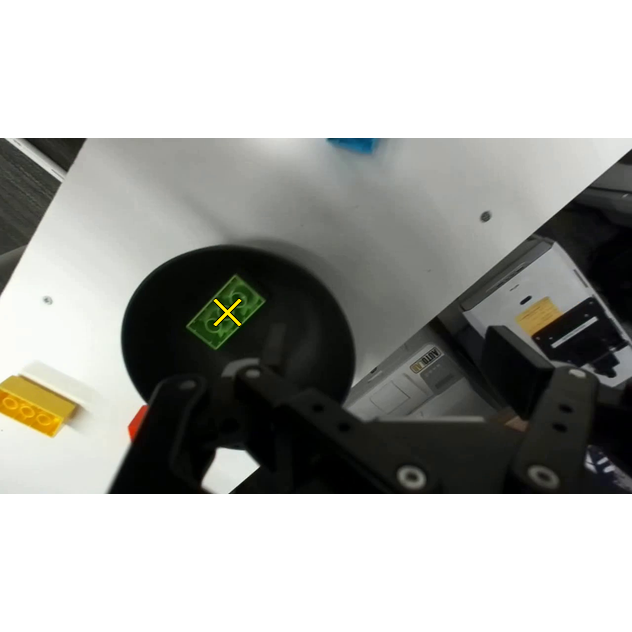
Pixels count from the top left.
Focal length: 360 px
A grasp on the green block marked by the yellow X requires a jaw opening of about 1.3 in.
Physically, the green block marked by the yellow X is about 2.3 in in length.
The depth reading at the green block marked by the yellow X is 11.5 in.
